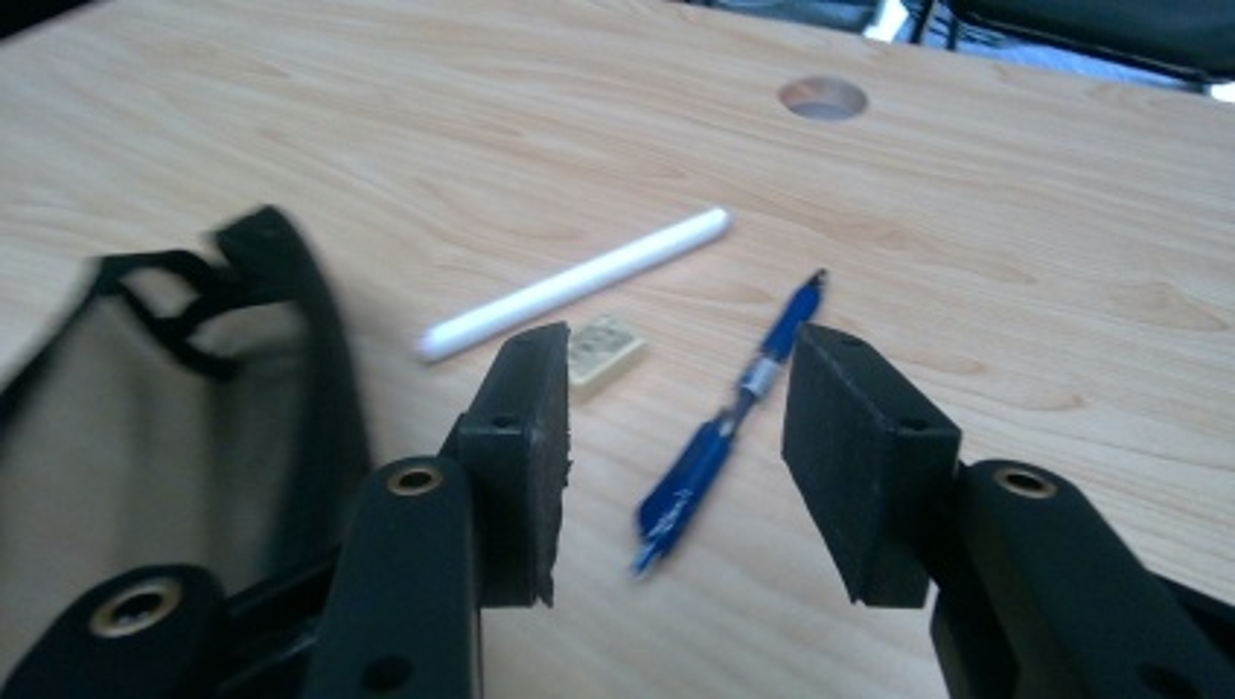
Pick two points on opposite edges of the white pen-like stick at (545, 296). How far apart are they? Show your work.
Physical span ≈ 14.5 cm
Edge pixels: (419, 350), (730, 217)
Apparent span = √((730 - 419)² + (350 - 217)²) = 338 px
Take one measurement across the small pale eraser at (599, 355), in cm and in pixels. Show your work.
Physical span ≈ 2.2 cm
Edge pixels: (580, 330), (615, 377)
Apparent span = √((615 - 580)² + (377 - 330)²) = 59 px
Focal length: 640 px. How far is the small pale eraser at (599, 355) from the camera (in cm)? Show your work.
Depth = focal length × physical span / apparent span = 640 × 2.2 / 59 = 23.9 cm
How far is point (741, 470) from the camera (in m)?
0.215
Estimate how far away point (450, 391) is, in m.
0.240
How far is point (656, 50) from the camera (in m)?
0.406
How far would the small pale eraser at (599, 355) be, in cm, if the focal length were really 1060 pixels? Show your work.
Depth = focal length × physical span / apparent span = 1060 × 2.2 / 59 = 39.5 cm
